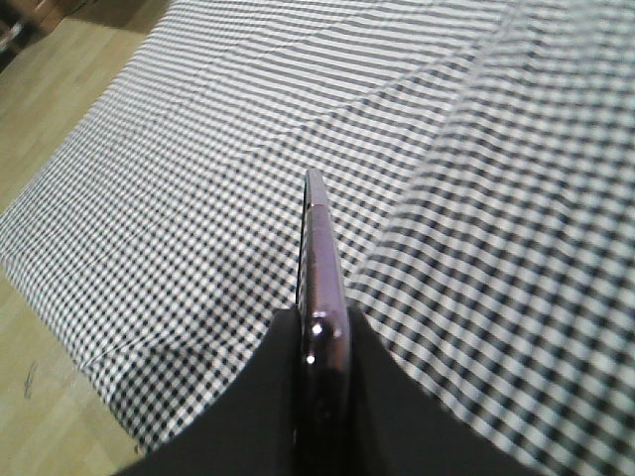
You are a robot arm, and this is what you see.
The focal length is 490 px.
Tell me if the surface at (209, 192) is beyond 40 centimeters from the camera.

Yes.

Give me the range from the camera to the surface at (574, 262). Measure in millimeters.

454

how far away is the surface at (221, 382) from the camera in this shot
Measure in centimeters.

69.5

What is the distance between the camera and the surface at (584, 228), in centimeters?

46.6

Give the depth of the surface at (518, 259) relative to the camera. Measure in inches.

18.7

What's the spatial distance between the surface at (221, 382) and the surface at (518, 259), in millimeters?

438

